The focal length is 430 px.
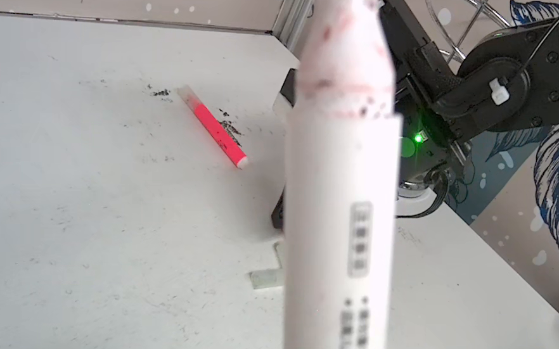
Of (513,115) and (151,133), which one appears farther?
(151,133)

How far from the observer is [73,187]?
0.388 meters

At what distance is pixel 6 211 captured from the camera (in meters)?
0.345

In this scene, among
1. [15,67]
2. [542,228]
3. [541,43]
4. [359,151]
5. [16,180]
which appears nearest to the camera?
[359,151]

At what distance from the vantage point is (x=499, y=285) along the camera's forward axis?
1.821 ft

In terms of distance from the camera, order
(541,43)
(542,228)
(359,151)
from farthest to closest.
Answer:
1. (542,228)
2. (541,43)
3. (359,151)

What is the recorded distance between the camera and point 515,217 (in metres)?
0.654

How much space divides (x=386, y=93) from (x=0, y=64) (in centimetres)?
51.0

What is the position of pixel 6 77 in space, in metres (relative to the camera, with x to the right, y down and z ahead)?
(-0.261, -0.085, 0.454)

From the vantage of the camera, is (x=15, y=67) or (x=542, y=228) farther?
(x=542, y=228)

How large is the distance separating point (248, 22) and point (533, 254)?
24.90 inches

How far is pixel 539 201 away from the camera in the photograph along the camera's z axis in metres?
0.627

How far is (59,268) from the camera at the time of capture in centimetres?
32.8

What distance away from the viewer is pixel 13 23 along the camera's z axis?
52.4cm

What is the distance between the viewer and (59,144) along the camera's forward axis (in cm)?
41.9

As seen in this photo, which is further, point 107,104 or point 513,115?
point 107,104

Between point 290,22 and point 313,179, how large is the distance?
86.9 centimetres

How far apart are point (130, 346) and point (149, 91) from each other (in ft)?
1.033

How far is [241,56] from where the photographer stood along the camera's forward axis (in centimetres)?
71.9

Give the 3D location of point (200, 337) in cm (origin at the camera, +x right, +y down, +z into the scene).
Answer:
(-5.9, 11.8, 33.1)

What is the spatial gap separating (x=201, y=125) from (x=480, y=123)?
13.58 inches

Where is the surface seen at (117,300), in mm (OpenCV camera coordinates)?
(-118, 89, 327)

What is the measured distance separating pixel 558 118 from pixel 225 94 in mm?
435
